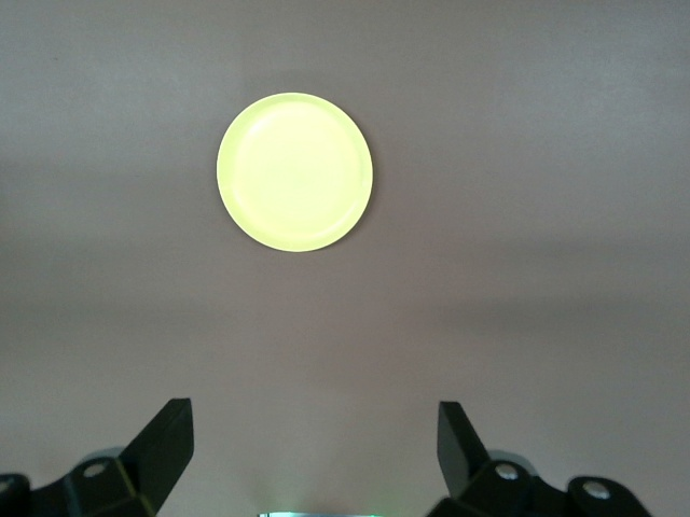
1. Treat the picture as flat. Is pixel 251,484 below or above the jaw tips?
Below.
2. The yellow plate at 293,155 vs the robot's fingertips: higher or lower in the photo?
Higher.
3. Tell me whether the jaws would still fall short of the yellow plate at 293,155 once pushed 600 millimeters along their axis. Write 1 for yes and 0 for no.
0
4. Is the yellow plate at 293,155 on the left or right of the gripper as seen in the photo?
Left.
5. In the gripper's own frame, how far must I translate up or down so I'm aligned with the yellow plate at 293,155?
Up 145 millimeters.
